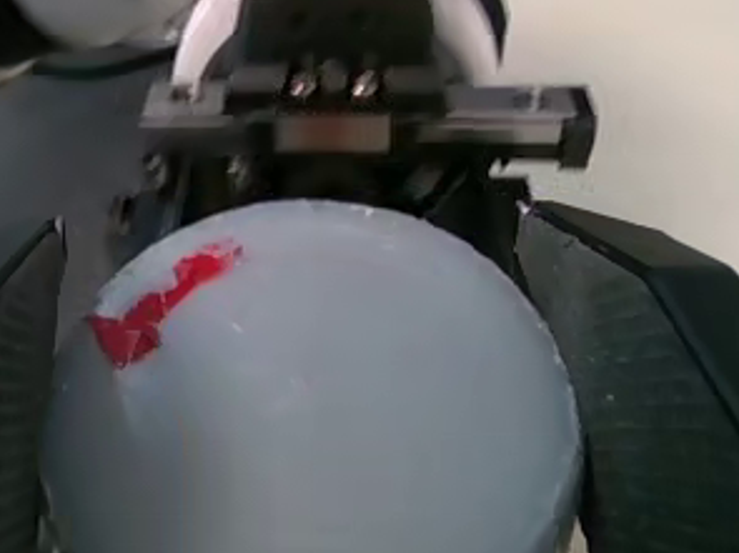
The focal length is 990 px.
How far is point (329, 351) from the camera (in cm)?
8.6
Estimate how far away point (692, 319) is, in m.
0.07
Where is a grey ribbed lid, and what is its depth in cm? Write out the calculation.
Position in the image: (314, 491)
Opposite edges: (54, 508), (574, 417)
Size in pixels = sqrt((574 - 54)**2 + (508 - 417)**2) = 528 px
True size ~ 4.4 cm
Distance from the camera = focal length * true size / size in pixels = 990 * 4.4 / 528 = 8.2 cm
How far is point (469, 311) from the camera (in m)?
0.09
